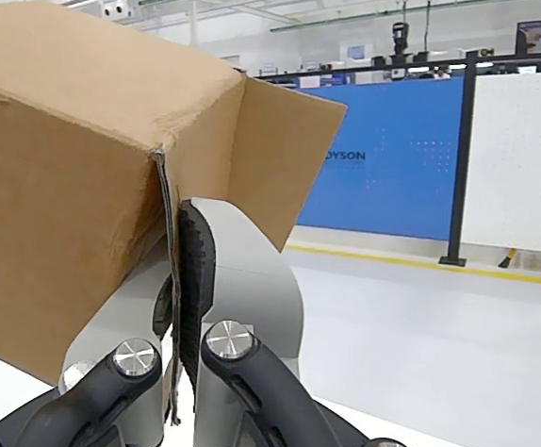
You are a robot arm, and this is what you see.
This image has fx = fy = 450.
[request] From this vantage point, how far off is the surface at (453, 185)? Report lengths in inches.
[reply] 104.6 inches
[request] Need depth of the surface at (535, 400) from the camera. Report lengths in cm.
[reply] 156.2 centimetres
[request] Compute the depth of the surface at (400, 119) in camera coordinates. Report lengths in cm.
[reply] 266.5 centimetres
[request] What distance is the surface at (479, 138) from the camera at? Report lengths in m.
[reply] 2.544 metres
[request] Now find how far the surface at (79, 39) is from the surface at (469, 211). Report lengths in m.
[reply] 2.755 metres
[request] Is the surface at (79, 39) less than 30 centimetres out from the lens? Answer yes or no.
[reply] yes
